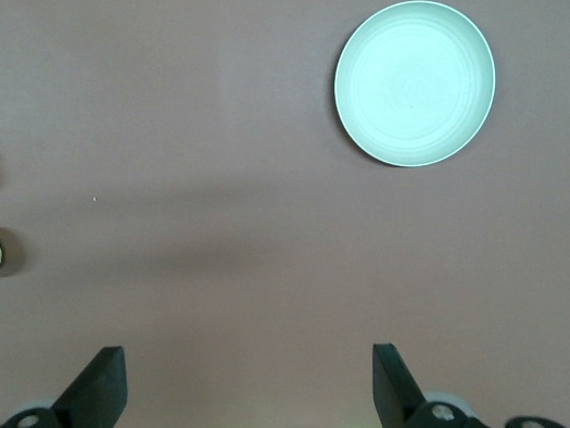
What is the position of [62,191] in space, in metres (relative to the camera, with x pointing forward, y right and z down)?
(0.633, -0.341, -0.034)

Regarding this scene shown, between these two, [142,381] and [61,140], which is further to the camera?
[142,381]

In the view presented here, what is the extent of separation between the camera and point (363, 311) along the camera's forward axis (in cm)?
67.7

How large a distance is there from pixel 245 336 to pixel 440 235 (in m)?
0.346

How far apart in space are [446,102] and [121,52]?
0.476 m

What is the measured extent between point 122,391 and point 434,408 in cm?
10.2

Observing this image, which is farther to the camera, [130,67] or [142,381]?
[142,381]

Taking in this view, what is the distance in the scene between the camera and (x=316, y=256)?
2.158ft

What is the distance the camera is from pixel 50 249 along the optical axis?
2.141 ft

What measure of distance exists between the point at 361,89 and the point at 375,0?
0.124 m

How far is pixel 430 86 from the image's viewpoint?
60.2 cm

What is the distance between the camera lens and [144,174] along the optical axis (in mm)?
629

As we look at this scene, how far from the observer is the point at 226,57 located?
0.595 m

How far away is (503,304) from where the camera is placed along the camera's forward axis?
67.7 centimetres

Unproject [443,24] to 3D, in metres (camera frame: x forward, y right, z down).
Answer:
(0.583, 0.223, -0.267)

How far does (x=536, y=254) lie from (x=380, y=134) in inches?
12.36

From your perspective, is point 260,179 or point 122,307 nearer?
point 260,179

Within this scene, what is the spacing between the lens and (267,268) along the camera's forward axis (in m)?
0.661

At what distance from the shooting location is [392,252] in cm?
65.7

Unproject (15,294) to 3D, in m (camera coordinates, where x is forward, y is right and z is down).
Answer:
(0.668, -0.434, 0.130)

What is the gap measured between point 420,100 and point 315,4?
0.203 metres
